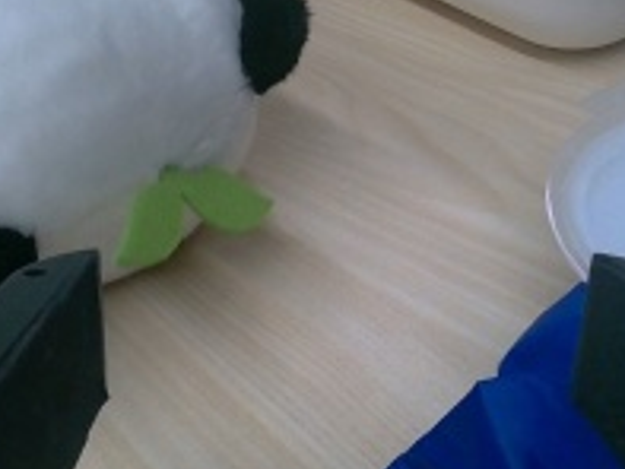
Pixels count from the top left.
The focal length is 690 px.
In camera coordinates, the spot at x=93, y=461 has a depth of 17 centimetres.
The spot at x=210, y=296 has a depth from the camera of 21 centimetres.
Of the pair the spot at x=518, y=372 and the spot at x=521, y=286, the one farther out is the spot at x=521, y=286.
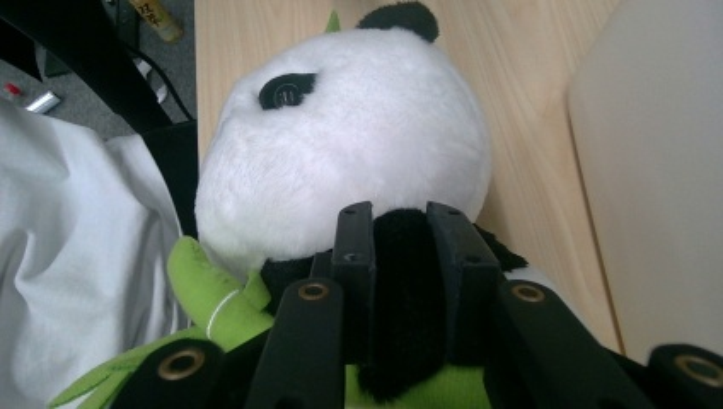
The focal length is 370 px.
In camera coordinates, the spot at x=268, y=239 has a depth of 12 centimetres.
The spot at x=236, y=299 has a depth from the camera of 12 centimetres.
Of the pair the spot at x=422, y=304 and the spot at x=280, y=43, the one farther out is the spot at x=280, y=43.
